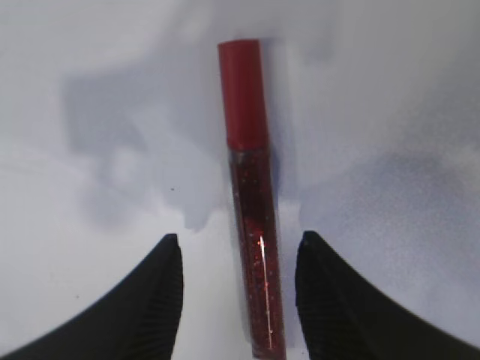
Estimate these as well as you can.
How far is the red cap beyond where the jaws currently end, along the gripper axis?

about 7 millimetres

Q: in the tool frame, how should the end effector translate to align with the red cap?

right: 2 millimetres; up: 47 millimetres

